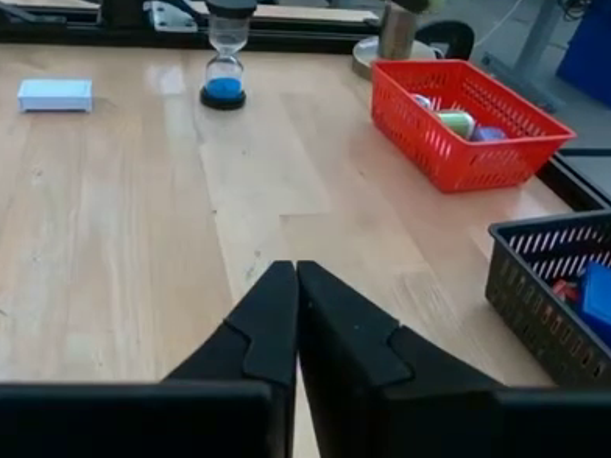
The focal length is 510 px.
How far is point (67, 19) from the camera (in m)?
0.58
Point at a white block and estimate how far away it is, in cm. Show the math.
Pixel: (45, 95)
Endpoints: (17, 95), (91, 95)
Size in pixels = 91 − 17 = 74 px
Real size ≈ 6.2 cm
Depth = focal length × real size / size in pixels = 510 × 6.2 / 74 = 42.7 cm
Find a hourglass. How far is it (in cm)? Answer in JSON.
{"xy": [229, 5], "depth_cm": 44.1}
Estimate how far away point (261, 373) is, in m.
0.06
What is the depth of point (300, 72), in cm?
58.1
